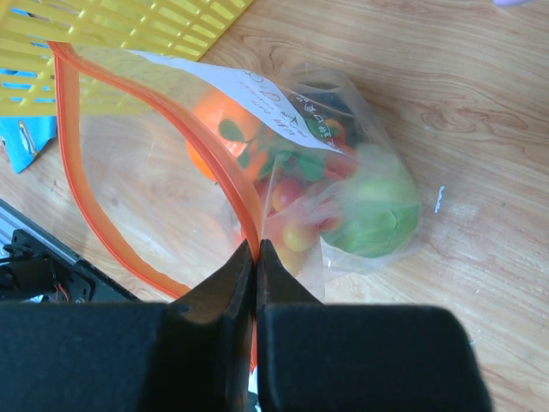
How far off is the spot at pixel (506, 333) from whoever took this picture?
0.297 m.
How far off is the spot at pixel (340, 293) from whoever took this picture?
0.355 m.
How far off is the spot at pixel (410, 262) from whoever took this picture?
0.323 m.
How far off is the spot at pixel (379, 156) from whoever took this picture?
0.296 m.
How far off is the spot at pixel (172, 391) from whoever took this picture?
0.037 m.
